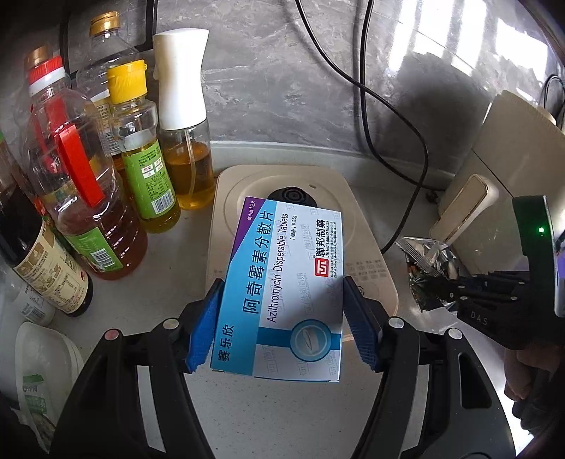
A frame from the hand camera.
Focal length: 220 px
Q1. Is the medicine box @ x=286, y=293 at less than 7 cm from the camera? Answer yes or no.
A1. No.

Q2. Is the point at x=186, y=279 at less than 30 cm from the camera? Answer yes or no.
A2. Yes.

Q3. Is the point at x=439, y=224 at less than 10 cm from the camera? Answer yes or no.
A3. No.

Q4. Is the point at x=219, y=387 at less than 20 cm from the camera? Answer yes or no.
A4. Yes.

Q5. Is the point at x=448, y=324 at less than 30 cm from the camera? Answer yes or no.
A5. Yes.

Q6. Is the point at x=291, y=190 at less than 33 cm from the camera? Answer yes or no.
A6. Yes.

Q7. Am I right that the point at x=137, y=188 is closer to the camera than the point at x=119, y=88, or not? Answer yes or no.
A7. No.

